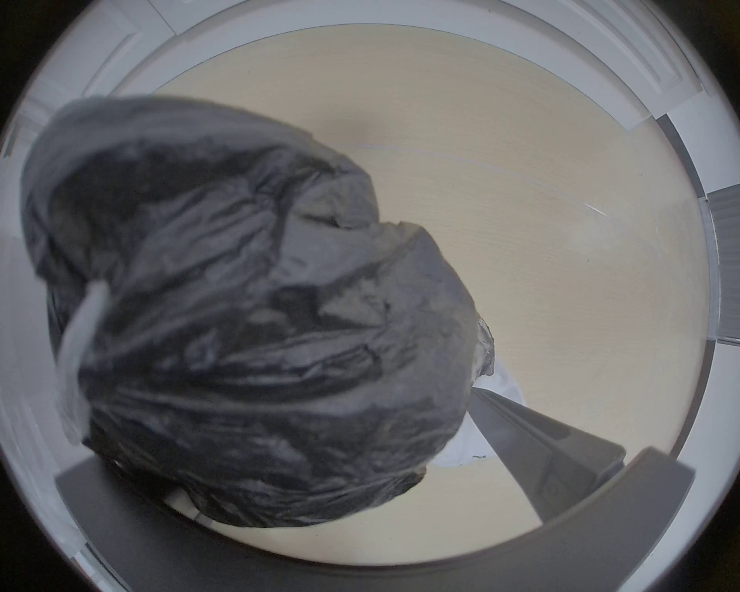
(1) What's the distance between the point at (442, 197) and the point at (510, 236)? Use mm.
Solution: approximately 67 millimetres
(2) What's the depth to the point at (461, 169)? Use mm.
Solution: approximately 145 millimetres
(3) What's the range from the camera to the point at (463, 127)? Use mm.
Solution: approximately 143 millimetres
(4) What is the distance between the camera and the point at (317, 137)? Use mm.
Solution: approximately 149 millimetres
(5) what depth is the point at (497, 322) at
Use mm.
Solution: approximately 143 millimetres
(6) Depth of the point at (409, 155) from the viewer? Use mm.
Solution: approximately 146 millimetres
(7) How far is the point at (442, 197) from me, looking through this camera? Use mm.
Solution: approximately 146 millimetres
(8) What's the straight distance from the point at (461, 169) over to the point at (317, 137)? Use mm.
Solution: approximately 132 millimetres
